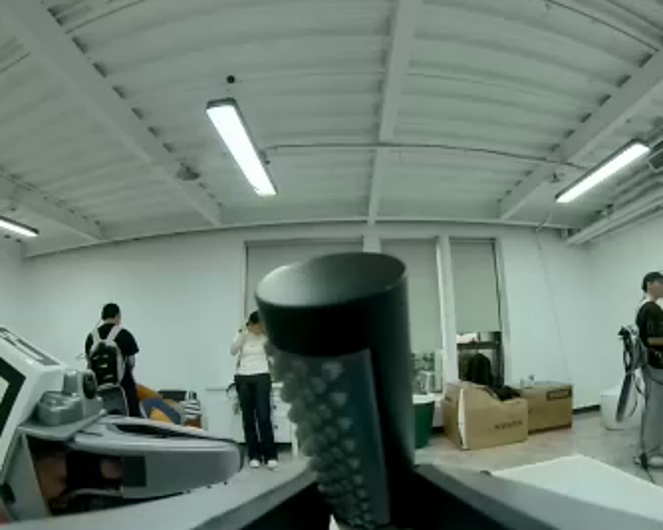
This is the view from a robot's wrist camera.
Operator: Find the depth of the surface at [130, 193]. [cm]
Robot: 306
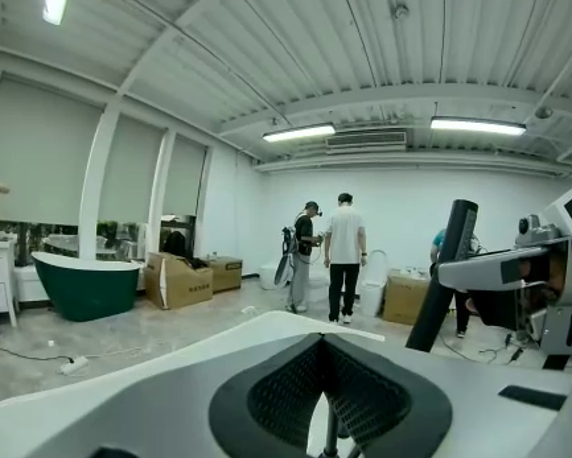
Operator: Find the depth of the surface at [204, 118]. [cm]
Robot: 295
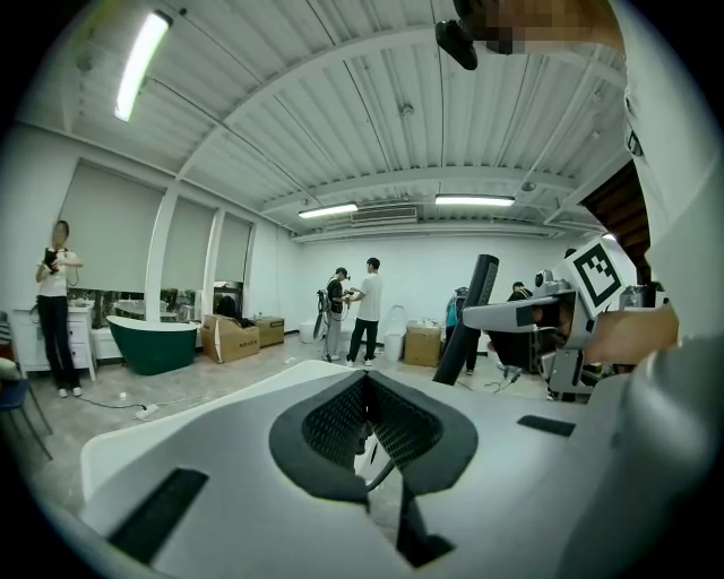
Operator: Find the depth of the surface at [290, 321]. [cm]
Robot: 410
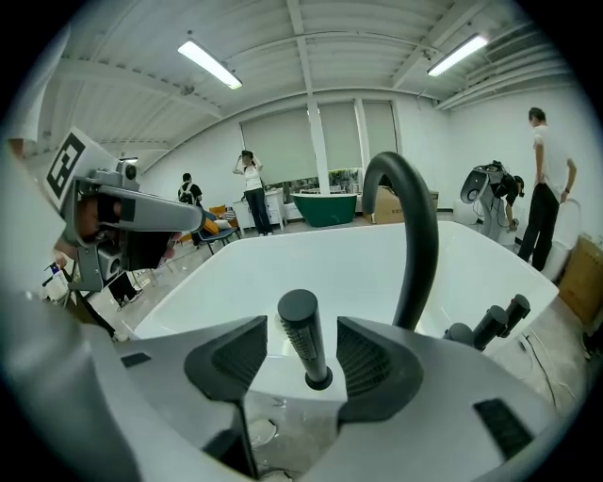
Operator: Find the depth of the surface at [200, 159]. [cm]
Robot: 270
